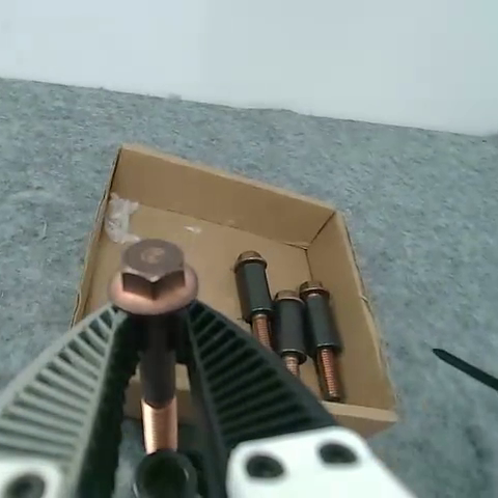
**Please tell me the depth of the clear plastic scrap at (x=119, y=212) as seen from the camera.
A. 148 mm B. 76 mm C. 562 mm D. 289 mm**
D

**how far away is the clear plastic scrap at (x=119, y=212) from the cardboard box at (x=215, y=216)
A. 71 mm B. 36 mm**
A

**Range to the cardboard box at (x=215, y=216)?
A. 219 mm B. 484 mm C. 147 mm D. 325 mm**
D

